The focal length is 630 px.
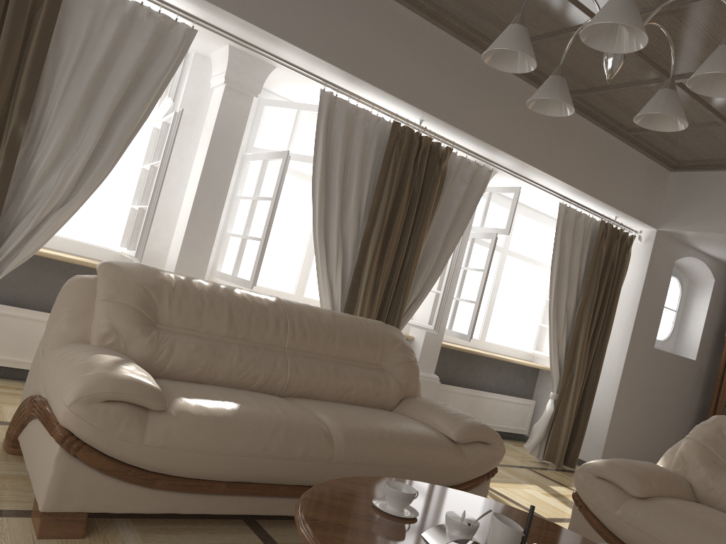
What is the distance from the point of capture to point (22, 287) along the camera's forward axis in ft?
12.3

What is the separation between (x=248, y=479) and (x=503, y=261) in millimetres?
4280

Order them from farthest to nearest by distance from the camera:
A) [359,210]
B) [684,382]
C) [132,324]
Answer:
[684,382] > [359,210] > [132,324]

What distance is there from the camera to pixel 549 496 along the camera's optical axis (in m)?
4.37

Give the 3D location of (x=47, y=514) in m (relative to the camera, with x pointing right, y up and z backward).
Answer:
(-1.02, -0.79, -2.04)

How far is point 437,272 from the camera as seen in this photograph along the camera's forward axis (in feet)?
15.1

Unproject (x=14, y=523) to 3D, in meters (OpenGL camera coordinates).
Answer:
(-1.15, -0.83, -2.07)

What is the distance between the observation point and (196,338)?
9.20 feet

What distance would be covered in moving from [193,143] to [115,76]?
1.00m

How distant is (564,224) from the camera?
538 cm

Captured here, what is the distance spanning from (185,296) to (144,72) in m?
1.34

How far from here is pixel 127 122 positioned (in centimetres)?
330

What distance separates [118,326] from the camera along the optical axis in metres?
2.59

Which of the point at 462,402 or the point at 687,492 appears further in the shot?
the point at 462,402

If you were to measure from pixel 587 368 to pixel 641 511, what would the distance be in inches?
117

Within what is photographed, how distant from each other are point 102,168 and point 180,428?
167 centimetres

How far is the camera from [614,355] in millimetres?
5846

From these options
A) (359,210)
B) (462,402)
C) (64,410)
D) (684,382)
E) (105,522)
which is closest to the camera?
(64,410)

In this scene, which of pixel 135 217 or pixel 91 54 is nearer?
pixel 91 54

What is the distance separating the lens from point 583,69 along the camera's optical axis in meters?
4.30

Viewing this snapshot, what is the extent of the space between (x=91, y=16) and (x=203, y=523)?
8.14 ft

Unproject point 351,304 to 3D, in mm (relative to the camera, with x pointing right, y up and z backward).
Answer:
(-77, -213, -4142)

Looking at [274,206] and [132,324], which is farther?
[274,206]
